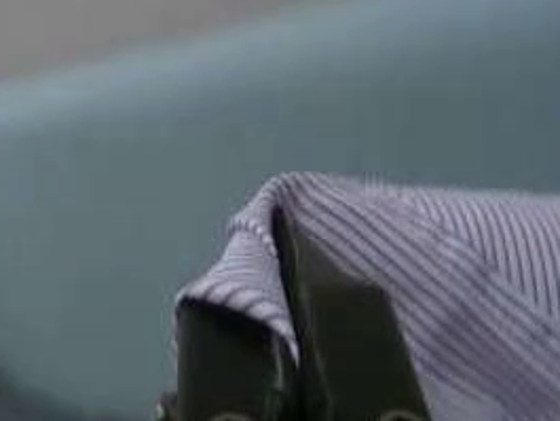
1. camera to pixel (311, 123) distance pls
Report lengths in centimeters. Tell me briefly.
Along the camera's viewing axis, pixel (311, 123) is 61.8 cm out.
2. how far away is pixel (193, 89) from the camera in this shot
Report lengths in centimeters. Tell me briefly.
The distance between the lens and pixel (193, 89) is 69.5 cm.
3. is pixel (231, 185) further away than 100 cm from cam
nope
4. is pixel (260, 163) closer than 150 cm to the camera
yep
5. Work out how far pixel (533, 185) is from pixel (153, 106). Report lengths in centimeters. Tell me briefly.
The vector from pixel (533, 185) to pixel (153, 106) has a length of 39.0 cm.
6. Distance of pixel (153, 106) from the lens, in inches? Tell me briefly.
The estimated depth of pixel (153, 106) from the camera is 28.9 in.
